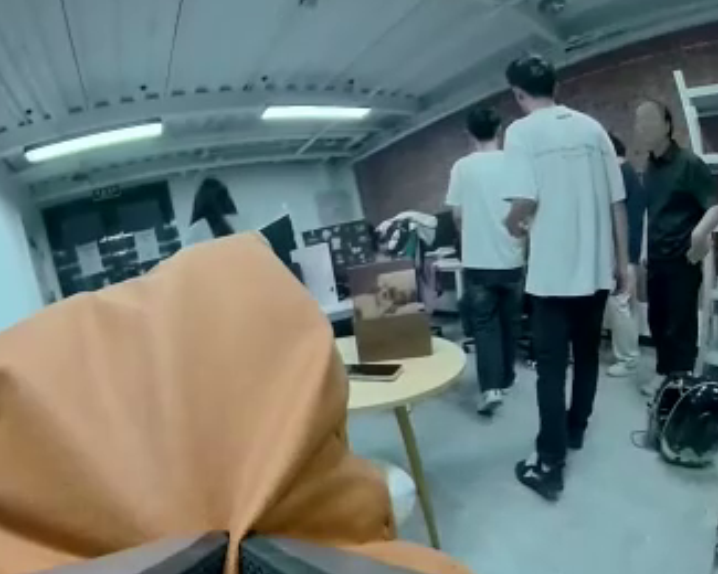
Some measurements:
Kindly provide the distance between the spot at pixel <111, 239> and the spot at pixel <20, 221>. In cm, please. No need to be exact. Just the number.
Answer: 132
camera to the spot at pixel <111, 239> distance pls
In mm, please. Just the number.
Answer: 3635
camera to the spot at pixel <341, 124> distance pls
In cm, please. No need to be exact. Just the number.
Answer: 441
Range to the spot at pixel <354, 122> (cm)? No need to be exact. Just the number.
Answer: 452
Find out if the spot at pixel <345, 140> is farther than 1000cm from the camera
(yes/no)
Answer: no
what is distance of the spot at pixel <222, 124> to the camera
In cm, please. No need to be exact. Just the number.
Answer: 365
